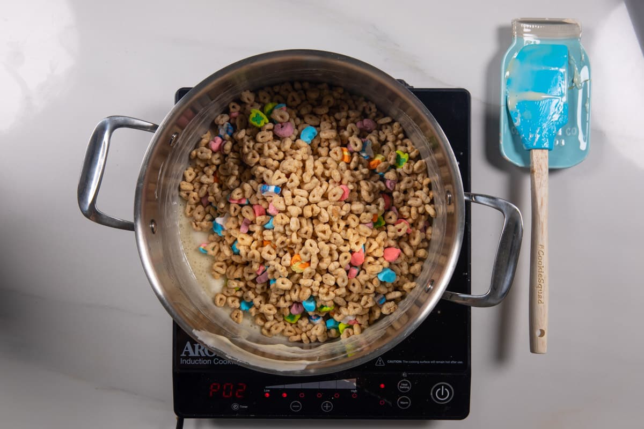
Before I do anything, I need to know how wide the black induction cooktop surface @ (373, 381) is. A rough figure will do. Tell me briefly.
326 millimetres, roughly.
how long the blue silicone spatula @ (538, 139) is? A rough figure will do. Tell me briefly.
Around 303 millimetres, longest side.
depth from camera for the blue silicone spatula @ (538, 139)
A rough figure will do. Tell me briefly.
I'd say 571 millimetres.
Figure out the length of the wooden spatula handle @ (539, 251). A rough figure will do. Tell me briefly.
About 193 millimetres, I think.
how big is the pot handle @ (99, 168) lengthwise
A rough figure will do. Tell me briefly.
That's around 90 millimetres.
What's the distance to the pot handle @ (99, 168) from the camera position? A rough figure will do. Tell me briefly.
Approximately 504 millimetres.
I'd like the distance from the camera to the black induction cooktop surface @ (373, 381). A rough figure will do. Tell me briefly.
Looks like 578 millimetres.
